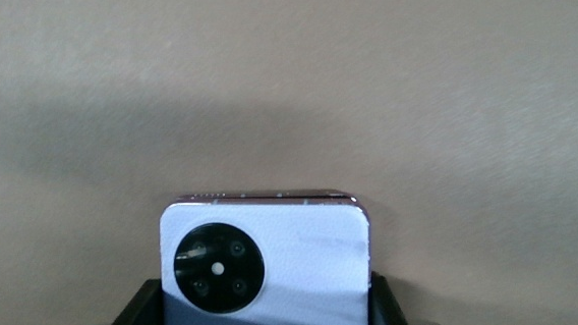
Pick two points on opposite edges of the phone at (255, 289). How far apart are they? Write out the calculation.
Physical span ≈ 7.0 cm
Endpoints: (163, 289), (367, 289)
Apparent span = 367 - 163 = 204 px
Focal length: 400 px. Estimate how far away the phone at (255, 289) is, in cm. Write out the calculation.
Distance = focal length × physical span / apparent span = 400 × 7.0 / 204 = 13.7 cm
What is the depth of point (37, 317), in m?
0.16
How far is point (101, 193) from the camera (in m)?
0.16
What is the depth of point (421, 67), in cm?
14.4
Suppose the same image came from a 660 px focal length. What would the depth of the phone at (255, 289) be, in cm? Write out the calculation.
Distance = focal length × physical span / apparent span = 660 × 7.0 / 204 = 22.6 cm
